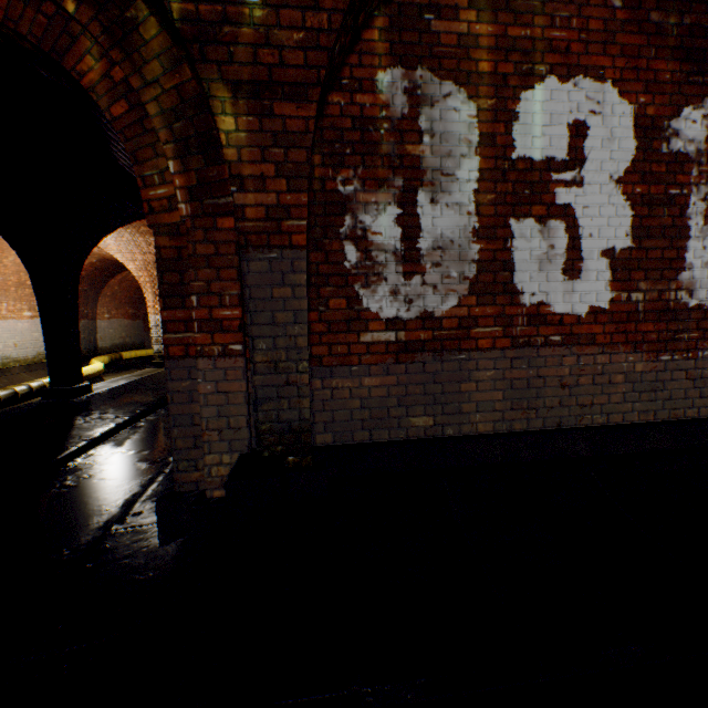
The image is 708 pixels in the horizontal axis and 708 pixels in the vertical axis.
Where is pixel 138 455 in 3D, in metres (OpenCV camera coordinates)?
(-3.25, 1.53, 5.35)

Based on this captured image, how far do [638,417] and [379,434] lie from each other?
7.99ft

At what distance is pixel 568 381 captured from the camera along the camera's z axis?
3156 mm

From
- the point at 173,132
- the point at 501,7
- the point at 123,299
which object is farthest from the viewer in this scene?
the point at 123,299

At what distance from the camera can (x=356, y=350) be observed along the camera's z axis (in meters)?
2.90

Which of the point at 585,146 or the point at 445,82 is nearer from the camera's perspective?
the point at 445,82

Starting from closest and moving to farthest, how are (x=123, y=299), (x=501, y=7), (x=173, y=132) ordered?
(x=173, y=132) → (x=501, y=7) → (x=123, y=299)

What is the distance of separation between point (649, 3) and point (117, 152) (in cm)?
685

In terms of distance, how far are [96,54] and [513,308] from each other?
12.0 feet

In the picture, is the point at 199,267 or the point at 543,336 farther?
the point at 543,336

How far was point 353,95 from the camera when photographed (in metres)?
2.72

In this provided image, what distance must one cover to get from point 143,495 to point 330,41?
14.4 feet

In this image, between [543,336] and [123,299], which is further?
[123,299]

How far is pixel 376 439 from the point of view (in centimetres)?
299

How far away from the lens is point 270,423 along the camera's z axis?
2.68 metres

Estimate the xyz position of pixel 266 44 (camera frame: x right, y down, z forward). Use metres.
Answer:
(-0.55, -1.94, 2.22)

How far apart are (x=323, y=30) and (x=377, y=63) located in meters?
0.66

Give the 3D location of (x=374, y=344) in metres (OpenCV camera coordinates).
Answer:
(0.17, -0.08, 2.91)

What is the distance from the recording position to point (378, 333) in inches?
115

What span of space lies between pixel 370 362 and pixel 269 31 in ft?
7.50

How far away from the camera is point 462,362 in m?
3.02

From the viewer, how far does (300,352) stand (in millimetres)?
2656

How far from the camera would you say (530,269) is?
3.02 m
